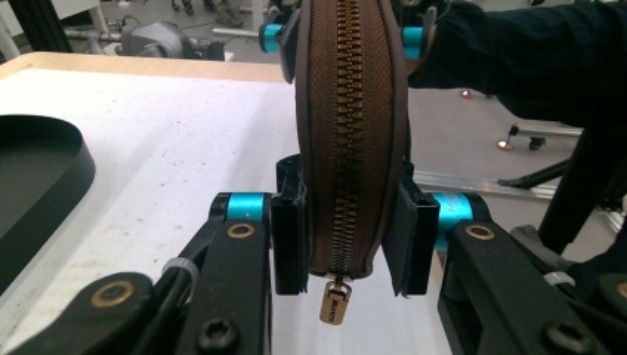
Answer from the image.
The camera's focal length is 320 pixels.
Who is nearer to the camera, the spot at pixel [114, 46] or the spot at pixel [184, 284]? spot at pixel [184, 284]
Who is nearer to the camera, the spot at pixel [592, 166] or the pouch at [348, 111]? pouch at [348, 111]
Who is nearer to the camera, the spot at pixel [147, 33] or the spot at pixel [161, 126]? spot at pixel [161, 126]
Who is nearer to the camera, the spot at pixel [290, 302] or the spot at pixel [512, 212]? spot at pixel [290, 302]
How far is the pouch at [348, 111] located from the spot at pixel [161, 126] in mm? 330
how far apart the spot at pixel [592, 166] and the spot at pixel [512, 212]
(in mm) 949
